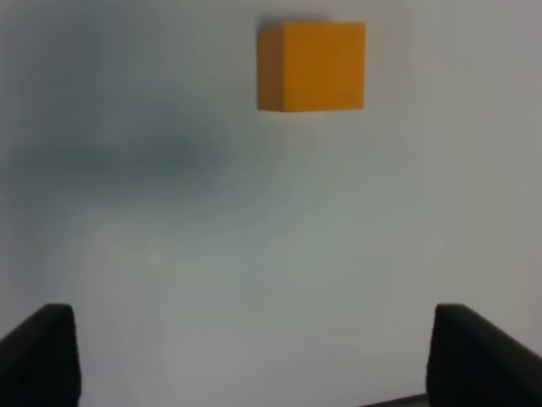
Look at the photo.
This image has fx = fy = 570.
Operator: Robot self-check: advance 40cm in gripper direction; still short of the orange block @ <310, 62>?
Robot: no
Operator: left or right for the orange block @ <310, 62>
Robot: Confirmed: right.
